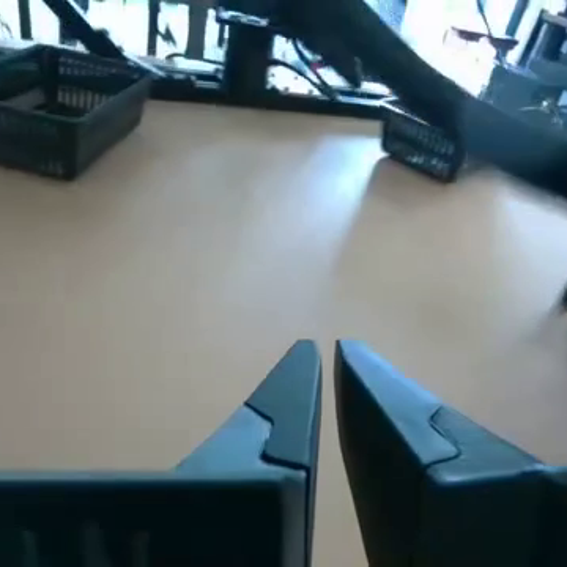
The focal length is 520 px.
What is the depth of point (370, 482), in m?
0.081
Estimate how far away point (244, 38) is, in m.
0.558
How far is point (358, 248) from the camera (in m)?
0.384
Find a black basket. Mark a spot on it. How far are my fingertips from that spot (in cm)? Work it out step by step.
Where the fingertips would meet: pixel (339, 375), depth ~ 10.9 cm
Black basket: pixel (422, 147), depth ~ 51.3 cm
Ahead = object depth - fingertip depth = 51.3 - 10.9 = 40.4 cm
Right of the fingertips ~ 12.3 cm
Down from the fingertips ~ -15.9 cm
Distance = sqrt(ahead**2 + right**2 + down**2) = sqrt(40.4**2 + 12.3**2 + (-15.9)**2) = 45.1 cm
